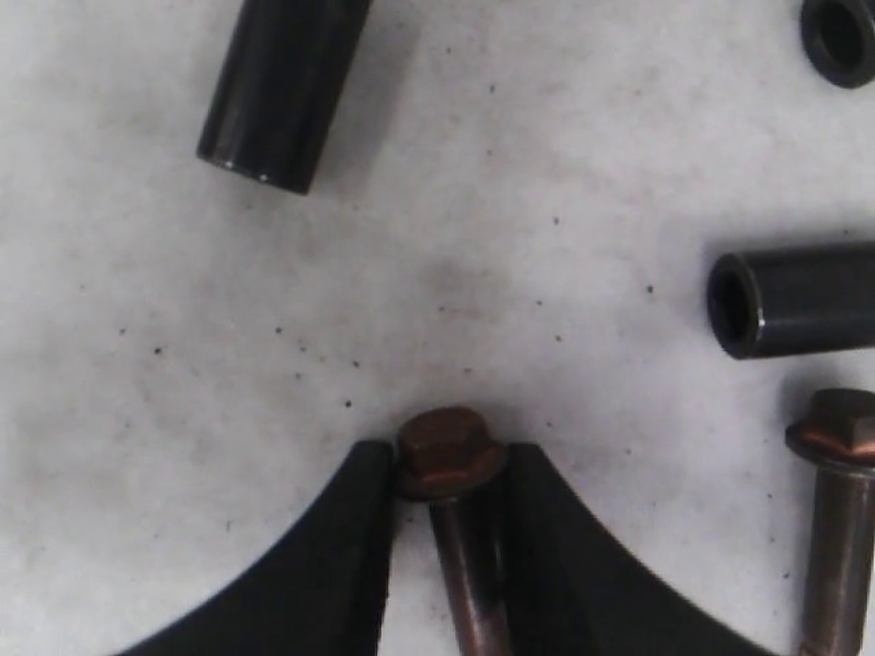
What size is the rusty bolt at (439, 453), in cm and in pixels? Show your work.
Actual span ≈ 1.7 cm
Edge pixels: (400, 455), (506, 452)
Apparent span = √((506 − 400)² + (455 − 452)²) = 106 px
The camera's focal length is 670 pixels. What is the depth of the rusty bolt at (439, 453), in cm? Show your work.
Depth = focal length × actual span ÷ apparent span = 670 × 1.7 ÷ 106 = 10.7 cm
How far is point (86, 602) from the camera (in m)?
0.120
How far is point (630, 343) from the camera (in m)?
0.118
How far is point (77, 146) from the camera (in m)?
0.110
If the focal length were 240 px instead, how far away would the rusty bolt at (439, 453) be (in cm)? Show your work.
Depth = focal length × actual span ÷ apparent span = 240 × 1.7 ÷ 106 = 3.8 cm
